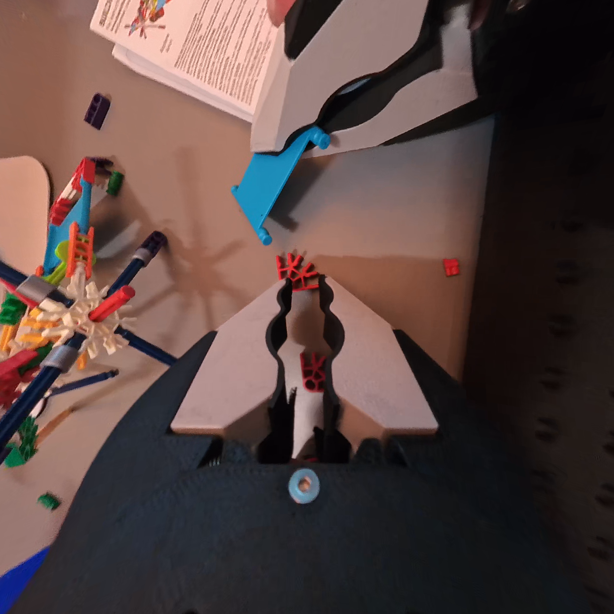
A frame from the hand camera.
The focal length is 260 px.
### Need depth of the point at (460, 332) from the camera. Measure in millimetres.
135

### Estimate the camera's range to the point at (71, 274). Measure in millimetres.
143

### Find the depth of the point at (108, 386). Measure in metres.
0.200

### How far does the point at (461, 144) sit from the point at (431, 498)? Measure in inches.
6.2

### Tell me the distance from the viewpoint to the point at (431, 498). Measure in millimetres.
47

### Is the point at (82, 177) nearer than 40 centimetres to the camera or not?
Yes.

